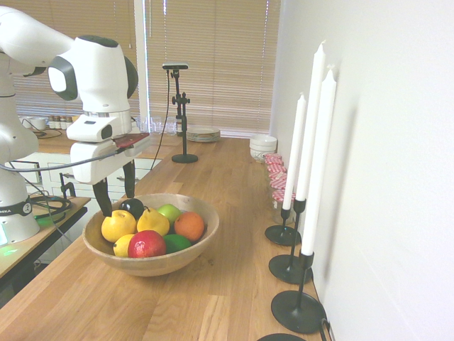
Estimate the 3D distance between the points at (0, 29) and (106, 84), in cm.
35.8
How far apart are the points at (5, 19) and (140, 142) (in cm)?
40.4
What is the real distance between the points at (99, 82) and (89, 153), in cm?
12.9
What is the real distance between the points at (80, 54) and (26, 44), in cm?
26.1
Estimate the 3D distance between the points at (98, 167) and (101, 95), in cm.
13.2
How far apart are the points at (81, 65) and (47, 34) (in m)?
0.261
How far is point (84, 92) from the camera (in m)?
0.506
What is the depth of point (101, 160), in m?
0.520
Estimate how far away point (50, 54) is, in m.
0.657
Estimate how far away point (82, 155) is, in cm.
48.6
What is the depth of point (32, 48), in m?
0.634
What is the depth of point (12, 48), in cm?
62.6
